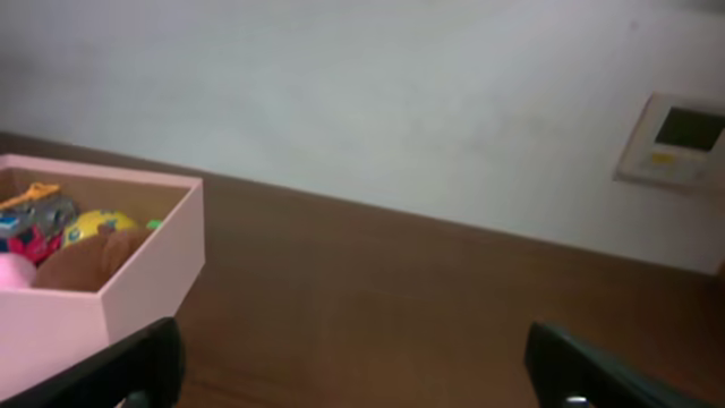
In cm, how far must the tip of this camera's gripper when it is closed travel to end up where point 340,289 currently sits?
33.1

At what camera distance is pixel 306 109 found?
598 mm

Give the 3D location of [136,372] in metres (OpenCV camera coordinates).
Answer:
(-0.046, 0.035, 0.074)

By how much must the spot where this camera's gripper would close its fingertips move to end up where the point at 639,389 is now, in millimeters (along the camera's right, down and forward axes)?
(47, -4, -34)

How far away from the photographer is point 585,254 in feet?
1.996

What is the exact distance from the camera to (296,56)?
0.567 m

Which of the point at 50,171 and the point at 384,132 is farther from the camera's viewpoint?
the point at 384,132

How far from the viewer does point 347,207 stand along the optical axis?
24.37 inches

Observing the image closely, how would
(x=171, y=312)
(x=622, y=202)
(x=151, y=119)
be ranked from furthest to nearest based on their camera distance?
(x=151, y=119), (x=622, y=202), (x=171, y=312)

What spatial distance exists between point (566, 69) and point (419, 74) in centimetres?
21.0

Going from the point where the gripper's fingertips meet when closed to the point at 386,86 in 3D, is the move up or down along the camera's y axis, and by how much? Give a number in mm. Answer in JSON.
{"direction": "up", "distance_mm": 214}

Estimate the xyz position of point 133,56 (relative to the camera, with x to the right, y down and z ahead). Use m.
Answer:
(-0.372, -0.241, 0.598)

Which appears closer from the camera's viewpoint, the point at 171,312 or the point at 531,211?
the point at 171,312

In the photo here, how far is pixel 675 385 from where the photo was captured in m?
0.366

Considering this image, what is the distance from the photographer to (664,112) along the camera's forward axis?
1.715 ft

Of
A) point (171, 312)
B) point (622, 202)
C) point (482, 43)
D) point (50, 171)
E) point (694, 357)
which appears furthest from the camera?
point (622, 202)

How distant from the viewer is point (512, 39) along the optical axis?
52.0cm

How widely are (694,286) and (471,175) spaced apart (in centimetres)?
38.4

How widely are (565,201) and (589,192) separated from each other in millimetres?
38

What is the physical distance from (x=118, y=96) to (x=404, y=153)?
19.76 inches

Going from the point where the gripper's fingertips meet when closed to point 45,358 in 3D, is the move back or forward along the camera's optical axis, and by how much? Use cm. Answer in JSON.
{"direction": "forward", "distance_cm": 13.1}

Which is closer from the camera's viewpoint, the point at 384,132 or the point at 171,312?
the point at 171,312

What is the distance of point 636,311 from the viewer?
47.7 centimetres

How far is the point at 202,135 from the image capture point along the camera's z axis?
2.091 ft

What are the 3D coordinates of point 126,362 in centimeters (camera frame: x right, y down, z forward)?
(-4.6, 3.1, 7.1)

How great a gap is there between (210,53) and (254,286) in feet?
1.297

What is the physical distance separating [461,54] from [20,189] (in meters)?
0.558
